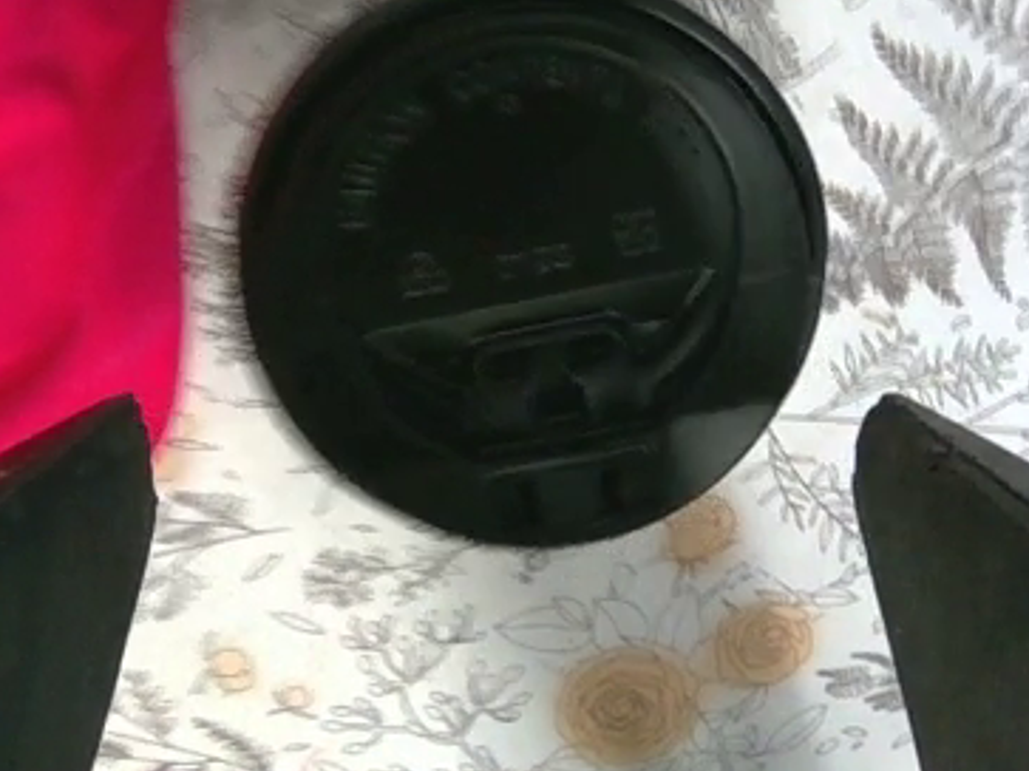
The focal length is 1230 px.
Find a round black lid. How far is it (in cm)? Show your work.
Pixel: (534, 231)
Opposite edges: (375, 498), (687, 8)
Apparent size = √((687 − 375)² + (498 − 8)²) = 581 px
Actual size ≈ 8.4 cm
Depth = focal length × actual size ÷ apparent size = 1230 × 8.4 ÷ 581 = 17.8 cm
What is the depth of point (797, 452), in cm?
31.8
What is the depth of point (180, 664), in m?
0.323
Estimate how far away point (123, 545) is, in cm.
13.8
